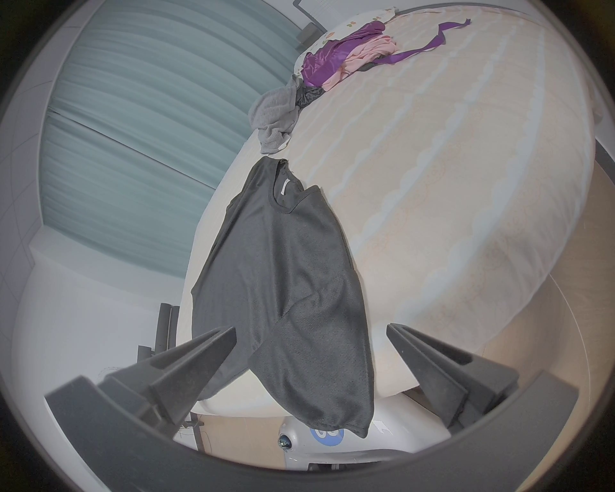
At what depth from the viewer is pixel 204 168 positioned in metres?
1.365

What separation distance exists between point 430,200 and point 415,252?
47 millimetres

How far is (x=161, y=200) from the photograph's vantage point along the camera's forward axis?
139.2cm

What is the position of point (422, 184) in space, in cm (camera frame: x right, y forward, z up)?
(10.3, 12.4, 5.5)

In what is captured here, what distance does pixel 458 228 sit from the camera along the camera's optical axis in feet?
0.313

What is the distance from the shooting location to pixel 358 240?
0.158 meters

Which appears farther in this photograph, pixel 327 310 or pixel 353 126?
pixel 353 126

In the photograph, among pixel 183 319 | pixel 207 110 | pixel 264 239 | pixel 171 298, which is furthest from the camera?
pixel 171 298

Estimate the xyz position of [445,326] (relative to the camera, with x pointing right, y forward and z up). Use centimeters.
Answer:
(9.5, 8.7, -5.5)

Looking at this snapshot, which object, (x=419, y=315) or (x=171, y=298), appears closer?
(x=419, y=315)

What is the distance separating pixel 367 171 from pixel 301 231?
0.111 metres

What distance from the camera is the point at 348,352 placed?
121 millimetres

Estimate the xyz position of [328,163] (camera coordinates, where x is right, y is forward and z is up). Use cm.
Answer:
(3.2, 23.5, 12.5)

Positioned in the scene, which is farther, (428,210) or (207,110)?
(207,110)

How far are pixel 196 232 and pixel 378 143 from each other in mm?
1549

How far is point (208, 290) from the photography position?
440mm

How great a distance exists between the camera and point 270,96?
38.7 cm

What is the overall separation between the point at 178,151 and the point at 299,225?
1.719 metres

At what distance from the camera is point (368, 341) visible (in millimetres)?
118

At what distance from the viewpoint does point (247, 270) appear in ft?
0.968

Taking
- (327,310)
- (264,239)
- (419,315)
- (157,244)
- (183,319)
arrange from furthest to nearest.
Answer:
(157,244)
(183,319)
(264,239)
(327,310)
(419,315)

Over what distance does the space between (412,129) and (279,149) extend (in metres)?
0.340

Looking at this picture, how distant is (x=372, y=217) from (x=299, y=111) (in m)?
0.499
